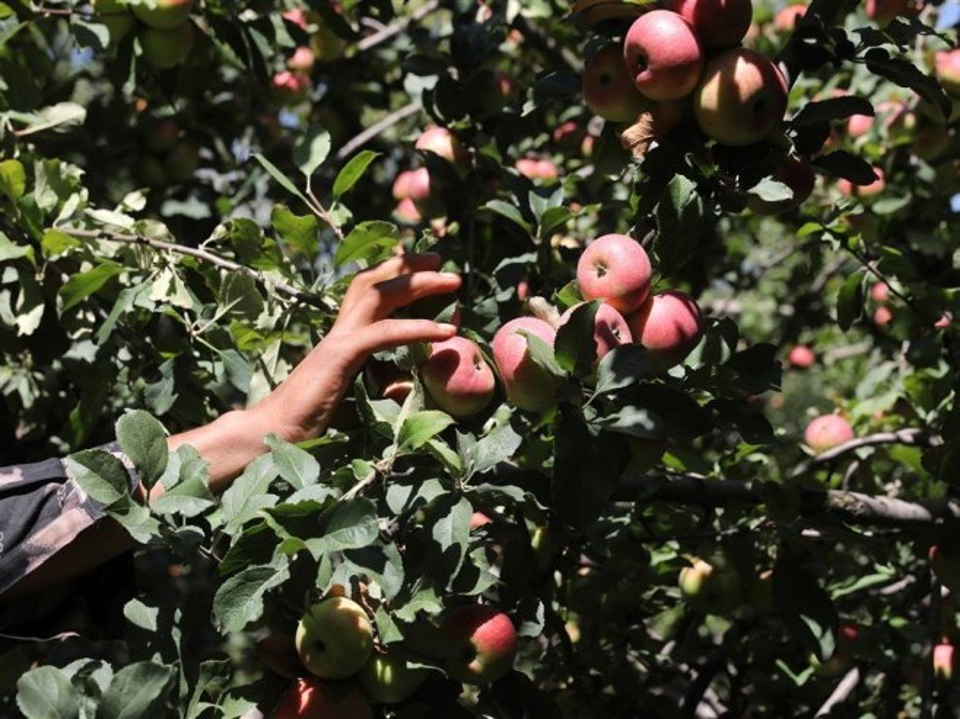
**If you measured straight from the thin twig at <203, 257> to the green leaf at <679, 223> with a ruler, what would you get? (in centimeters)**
45.5

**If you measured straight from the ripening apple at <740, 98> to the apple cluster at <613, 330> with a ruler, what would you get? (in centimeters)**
18.8

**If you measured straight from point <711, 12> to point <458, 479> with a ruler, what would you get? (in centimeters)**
38.6

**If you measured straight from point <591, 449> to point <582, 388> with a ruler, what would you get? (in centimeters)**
5.3

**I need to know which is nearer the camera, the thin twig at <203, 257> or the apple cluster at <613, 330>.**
apple cluster

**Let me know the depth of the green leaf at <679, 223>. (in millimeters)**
1228

